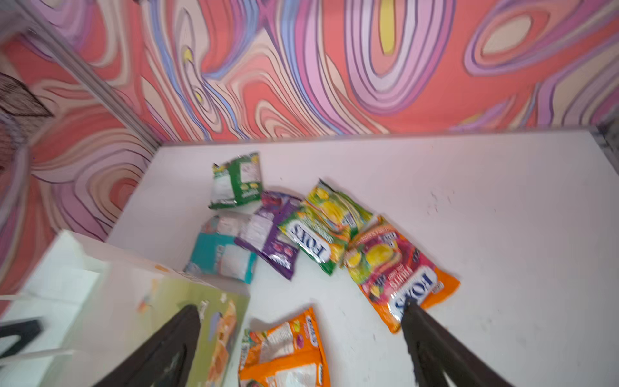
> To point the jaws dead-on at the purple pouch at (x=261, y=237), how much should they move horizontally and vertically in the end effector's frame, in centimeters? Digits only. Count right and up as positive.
-7.9, -18.2
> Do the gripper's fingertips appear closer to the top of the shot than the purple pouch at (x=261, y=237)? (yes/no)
no
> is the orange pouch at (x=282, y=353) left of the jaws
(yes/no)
yes
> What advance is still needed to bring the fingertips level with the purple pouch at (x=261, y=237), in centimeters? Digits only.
29.3
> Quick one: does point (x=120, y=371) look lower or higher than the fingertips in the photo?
lower
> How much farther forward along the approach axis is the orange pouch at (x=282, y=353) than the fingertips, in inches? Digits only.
5.3
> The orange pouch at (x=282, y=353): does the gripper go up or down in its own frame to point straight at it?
down
